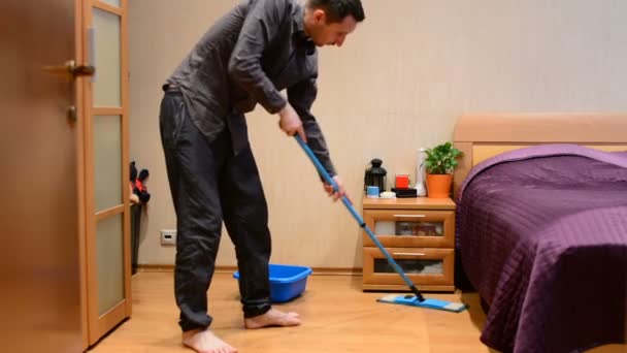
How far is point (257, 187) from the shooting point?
2.61 metres

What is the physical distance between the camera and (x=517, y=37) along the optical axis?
352 centimetres

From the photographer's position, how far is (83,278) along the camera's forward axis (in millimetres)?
2340

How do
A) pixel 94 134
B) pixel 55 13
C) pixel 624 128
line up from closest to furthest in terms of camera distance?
1. pixel 55 13
2. pixel 94 134
3. pixel 624 128

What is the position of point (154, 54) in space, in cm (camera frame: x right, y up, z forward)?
(-87, 66, 368)

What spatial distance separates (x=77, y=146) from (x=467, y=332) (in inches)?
61.7

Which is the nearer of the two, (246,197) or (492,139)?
(246,197)

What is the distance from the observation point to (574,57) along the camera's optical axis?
11.5 ft

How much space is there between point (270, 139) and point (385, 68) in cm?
72

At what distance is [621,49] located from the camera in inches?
138

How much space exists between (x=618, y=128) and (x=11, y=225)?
2.87m

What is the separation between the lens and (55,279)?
1.99 meters

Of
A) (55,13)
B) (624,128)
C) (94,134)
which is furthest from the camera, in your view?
(624,128)

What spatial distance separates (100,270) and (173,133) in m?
0.62

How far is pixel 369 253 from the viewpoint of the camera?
3.24 meters

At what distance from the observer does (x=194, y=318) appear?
2.34 metres

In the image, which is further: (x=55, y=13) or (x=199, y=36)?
(x=199, y=36)

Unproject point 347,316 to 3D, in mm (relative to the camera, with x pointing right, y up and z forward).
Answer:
(140, -582, 2822)

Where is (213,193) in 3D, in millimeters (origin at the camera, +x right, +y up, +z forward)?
(-347, -59, 2361)

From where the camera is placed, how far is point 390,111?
3.61m

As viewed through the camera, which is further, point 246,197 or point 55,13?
point 246,197

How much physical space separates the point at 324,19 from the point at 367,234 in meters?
1.18

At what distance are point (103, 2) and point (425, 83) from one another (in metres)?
1.76
